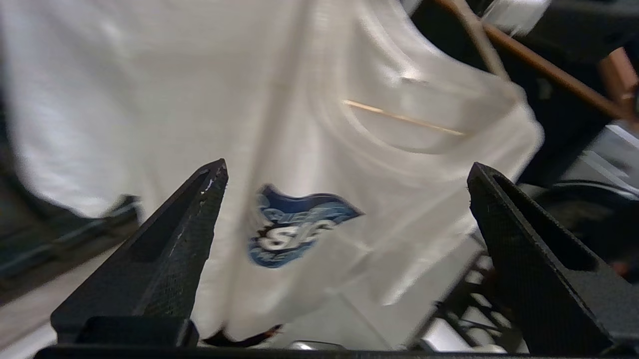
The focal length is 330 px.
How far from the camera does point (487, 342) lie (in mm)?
563

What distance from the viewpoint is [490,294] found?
614 millimetres

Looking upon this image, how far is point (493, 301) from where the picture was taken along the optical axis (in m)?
0.61

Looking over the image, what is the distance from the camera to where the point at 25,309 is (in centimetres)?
75.9

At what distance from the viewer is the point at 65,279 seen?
2.662ft

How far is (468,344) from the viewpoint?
0.55m

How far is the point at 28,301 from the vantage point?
0.77 m

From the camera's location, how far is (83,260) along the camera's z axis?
845 millimetres
